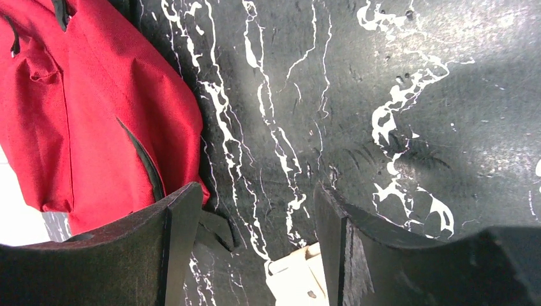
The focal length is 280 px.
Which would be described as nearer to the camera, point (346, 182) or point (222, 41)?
point (346, 182)

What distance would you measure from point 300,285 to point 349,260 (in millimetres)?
192

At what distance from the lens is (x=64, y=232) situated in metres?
0.64

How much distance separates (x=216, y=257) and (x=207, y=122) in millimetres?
169

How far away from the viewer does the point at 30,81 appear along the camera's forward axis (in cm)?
28.8

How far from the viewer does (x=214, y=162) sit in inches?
11.82

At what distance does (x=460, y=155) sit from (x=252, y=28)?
18.3 centimetres

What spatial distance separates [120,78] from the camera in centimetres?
23.2

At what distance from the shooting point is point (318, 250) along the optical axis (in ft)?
0.81

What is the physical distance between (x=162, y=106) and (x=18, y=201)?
0.73 m

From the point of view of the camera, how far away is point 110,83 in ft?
0.77

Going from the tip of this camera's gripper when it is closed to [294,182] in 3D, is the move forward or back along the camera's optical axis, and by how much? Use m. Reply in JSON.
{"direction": "forward", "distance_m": 0.102}

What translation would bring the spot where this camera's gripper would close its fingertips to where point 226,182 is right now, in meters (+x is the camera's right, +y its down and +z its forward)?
(-0.040, 0.011, 0.149)

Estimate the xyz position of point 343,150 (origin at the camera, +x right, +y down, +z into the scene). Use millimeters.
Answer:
(57, -5, 217)

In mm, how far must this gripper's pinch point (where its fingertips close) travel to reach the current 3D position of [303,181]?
103

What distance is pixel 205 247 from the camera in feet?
1.15

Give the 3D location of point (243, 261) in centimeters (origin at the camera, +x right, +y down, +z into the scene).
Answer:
(-3.2, 12.1, 31.7)

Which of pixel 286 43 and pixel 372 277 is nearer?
pixel 372 277

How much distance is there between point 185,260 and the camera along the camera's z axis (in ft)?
0.40

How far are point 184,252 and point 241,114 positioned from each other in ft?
0.55

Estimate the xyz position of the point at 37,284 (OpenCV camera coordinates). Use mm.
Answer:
(-40, 22, 48)

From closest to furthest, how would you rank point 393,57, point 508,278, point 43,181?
point 508,278, point 393,57, point 43,181

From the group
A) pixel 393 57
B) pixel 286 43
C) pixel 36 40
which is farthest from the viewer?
pixel 36 40

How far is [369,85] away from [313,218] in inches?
4.89

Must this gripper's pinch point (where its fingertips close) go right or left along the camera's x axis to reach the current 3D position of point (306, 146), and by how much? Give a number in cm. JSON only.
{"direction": "right", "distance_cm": 3.8}

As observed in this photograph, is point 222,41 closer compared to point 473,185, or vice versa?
point 473,185

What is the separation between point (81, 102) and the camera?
10.75 inches
